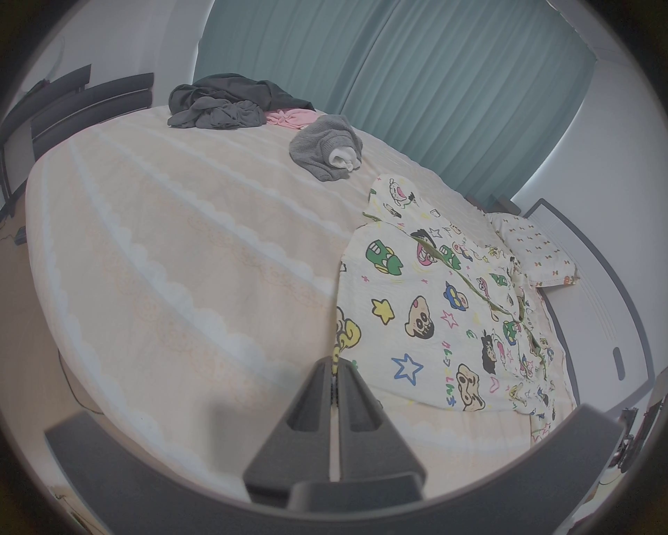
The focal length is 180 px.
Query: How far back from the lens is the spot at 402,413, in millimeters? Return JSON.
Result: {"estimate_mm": 95}
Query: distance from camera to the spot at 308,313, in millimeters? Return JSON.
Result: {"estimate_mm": 129}
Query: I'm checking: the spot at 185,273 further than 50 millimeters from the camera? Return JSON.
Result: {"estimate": true}
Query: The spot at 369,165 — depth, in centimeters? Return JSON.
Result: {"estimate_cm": 43.2}
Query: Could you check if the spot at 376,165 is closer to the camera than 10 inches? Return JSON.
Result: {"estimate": false}
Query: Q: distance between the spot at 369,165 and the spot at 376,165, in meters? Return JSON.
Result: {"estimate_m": 0.066}
